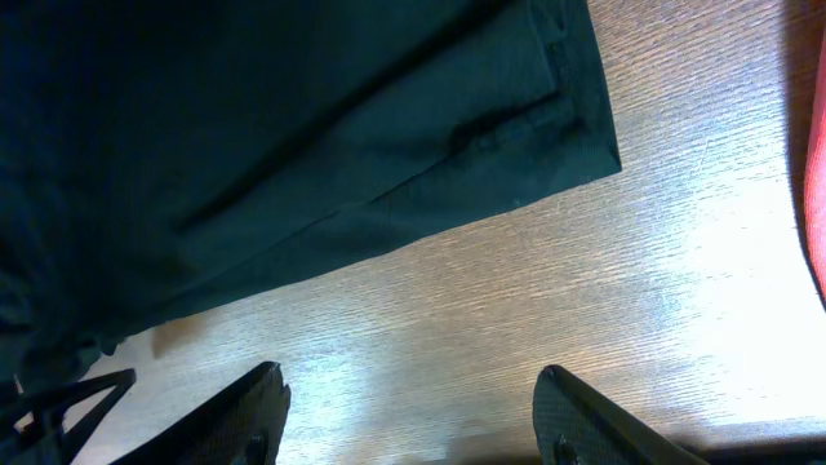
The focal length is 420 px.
Question: Would a small pan to the right move the black fabric at x=251, y=140 closer to the edge of the picture?
Answer: yes

Question: If this photo were printed on thin paper and viewed from the printed side, on which side would the red garment at x=816, y=162 be: left or right?
Answer: right

